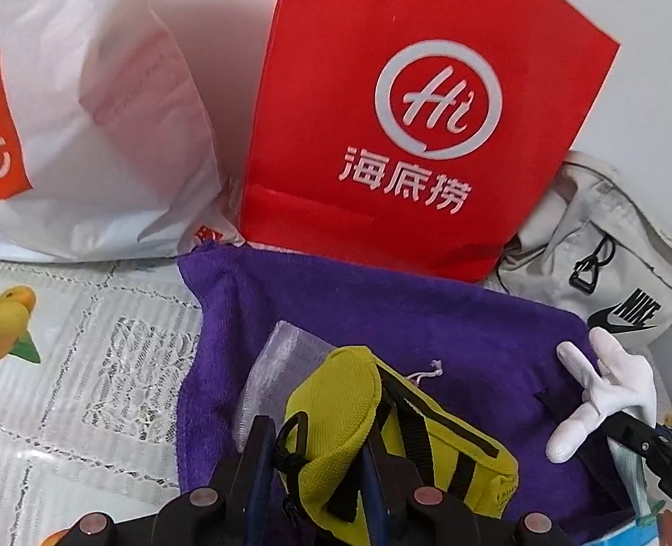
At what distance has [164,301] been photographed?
0.760ft

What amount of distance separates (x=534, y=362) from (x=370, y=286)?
177 mm

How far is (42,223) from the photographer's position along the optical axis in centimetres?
17.4

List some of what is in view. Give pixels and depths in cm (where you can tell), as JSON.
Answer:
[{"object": "small clear plastic bag", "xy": [277, 367]}, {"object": "red paper bag", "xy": [414, 97], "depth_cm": 21.5}, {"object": "purple towel", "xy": [439, 325], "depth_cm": 27.8}, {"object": "white plastic shopping bag", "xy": [50, 97], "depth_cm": 11.9}, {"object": "yellow pouch", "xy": [350, 414], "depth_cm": 10.1}, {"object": "glove", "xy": [601, 390], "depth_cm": 17.0}]

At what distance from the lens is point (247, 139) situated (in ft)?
0.902

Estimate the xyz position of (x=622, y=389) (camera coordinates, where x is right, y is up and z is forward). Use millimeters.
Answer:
(179, -61, 167)

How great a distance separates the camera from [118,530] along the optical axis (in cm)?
5.5

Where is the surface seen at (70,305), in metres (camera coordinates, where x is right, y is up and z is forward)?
(-0.180, -0.015, 0.202)

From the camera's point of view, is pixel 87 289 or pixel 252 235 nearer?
pixel 87 289

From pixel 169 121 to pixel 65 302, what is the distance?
139 mm

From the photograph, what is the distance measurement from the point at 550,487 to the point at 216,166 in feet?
1.145

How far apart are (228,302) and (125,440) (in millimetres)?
98

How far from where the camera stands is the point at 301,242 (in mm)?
297

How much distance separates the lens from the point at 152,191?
208 millimetres

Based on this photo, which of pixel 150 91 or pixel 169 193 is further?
pixel 169 193

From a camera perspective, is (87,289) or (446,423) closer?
(446,423)

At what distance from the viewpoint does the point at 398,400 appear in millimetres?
134

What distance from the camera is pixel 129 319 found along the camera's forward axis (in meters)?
0.212
